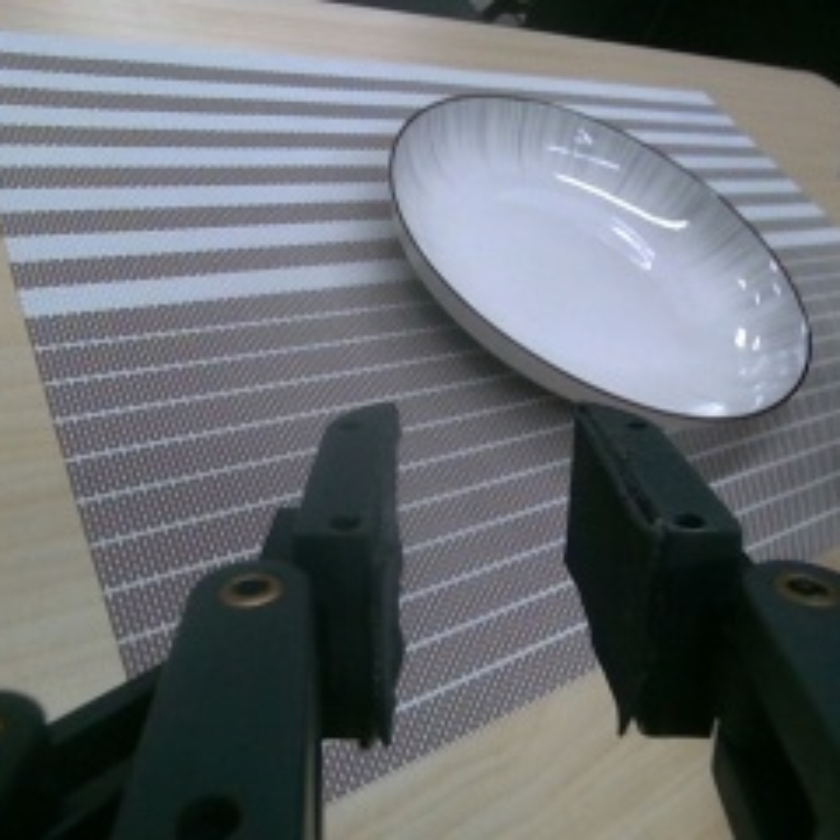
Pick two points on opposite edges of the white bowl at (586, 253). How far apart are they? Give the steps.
Real size ≈ 17.4 cm
Edges: (399, 135), (786, 393)
Size in the image = √((786 − 399)² + (393 − 135)²) = 465 px
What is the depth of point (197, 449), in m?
0.211
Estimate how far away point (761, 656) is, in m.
0.064
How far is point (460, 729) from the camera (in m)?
0.189
